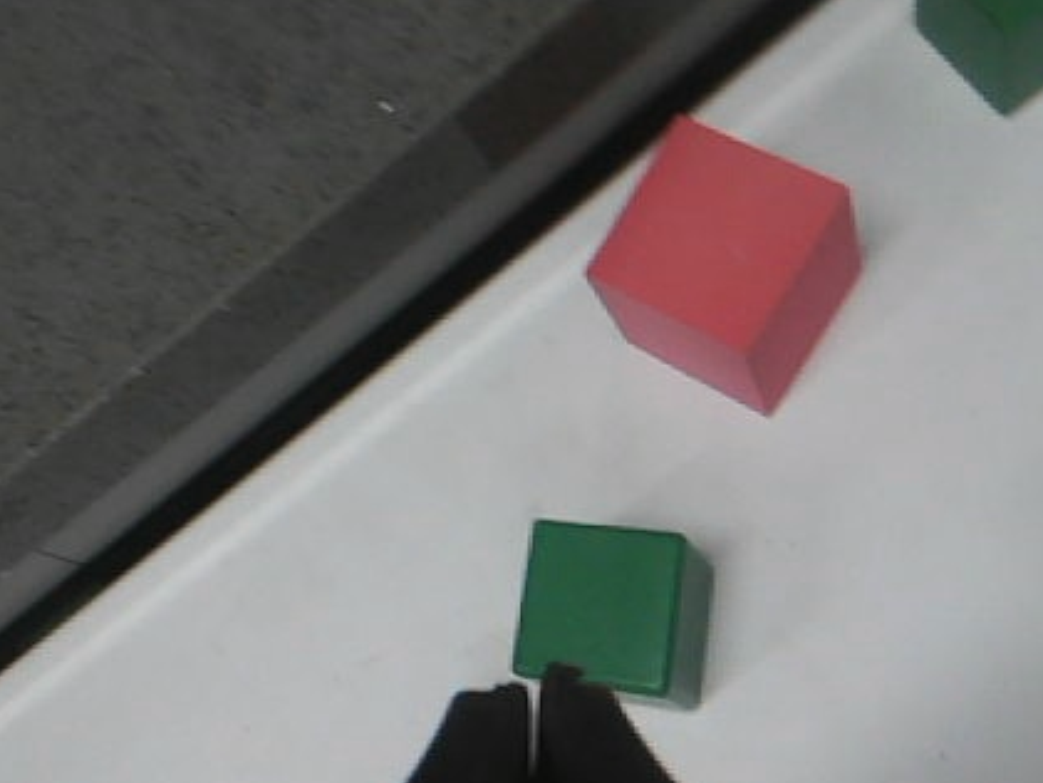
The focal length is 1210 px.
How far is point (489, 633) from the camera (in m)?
0.427
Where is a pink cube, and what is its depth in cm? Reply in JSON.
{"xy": [722, 271], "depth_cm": 36.9}
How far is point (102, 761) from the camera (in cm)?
46.5
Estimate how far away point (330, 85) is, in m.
0.392
